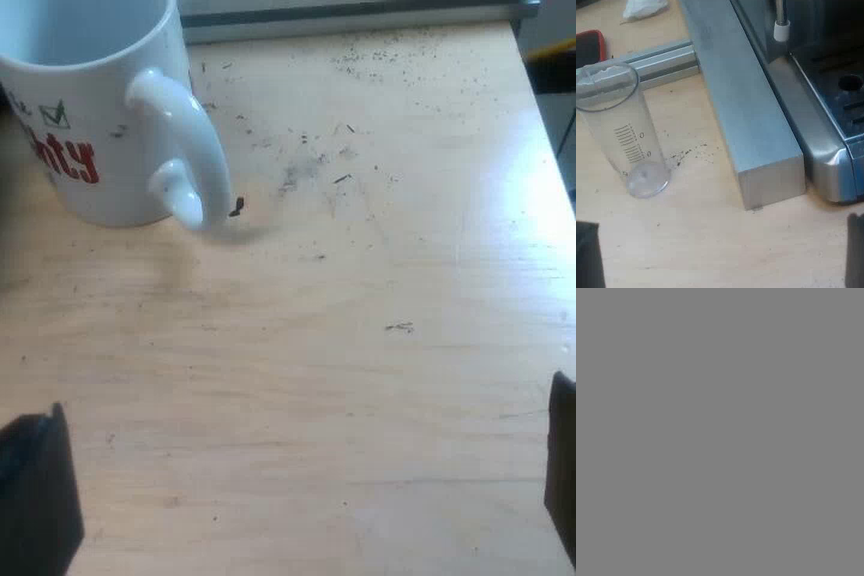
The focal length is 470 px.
Compute the depth of the point at [710, 161] in camera coordinates. Give it in mm.

around 431 millimeters

Depth of the square metal bar at pixel [740, 86] from the viewer in mm?

around 415 millimeters

Which is the more distant of the white crumpled tissue at pixel [644, 0] and the point at [857, 204]?

the white crumpled tissue at pixel [644, 0]

